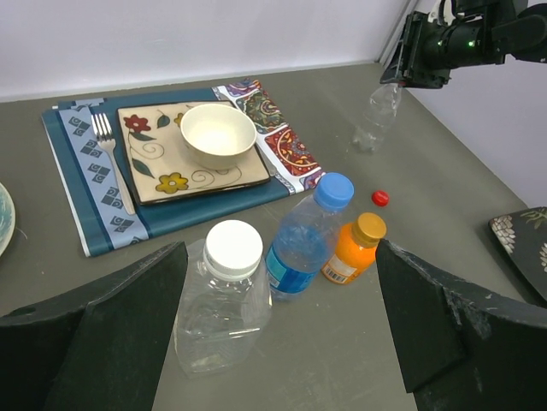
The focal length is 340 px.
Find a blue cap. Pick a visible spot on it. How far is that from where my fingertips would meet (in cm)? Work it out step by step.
Where the fingertips would meet: at (280, 249), depth ≈ 14.9 cm
Blue cap: at (333, 194), depth ≈ 28.8 cm
Ahead = object depth - fingertip depth = 28.8 - 14.9 = 13.9 cm
Right of the fingertips ≈ 4.7 cm
Down from the fingertips ≈ -2.9 cm
Total distance = √(ahead² + right² + down²) = √(13.9² + 4.7² + (-2.9)²) = 15.0 cm
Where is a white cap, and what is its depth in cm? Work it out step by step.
Location: (232, 252)
Opposite edges: (226, 280), (239, 221)
Apparent size = √((239 - 226)² + (280 - 221)²) = 60 px
Real size ≈ 4.1 cm
Depth = focal length × real size / apparent size = 340 × 4.1 / 60 = 23.2 cm
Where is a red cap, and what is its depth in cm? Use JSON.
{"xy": [380, 197], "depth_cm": 59.9}
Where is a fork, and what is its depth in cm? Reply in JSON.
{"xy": [101, 124], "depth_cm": 54.7}
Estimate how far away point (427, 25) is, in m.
0.49
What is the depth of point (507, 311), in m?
0.07
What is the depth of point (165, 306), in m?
0.12
